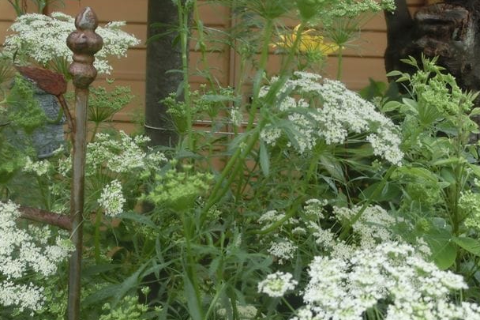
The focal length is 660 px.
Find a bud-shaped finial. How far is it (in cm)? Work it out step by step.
Pixel: (84, 48)
Edges: (81, 88), (87, 6)
Apparent size = √((87 - 81)² + (88 - 6)²) = 82 px
Real size ≈ 8.4 cm
Depth = focal length × real size / apparent size = 660 × 8.4 / 82 = 67.6 cm
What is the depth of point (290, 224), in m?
0.952
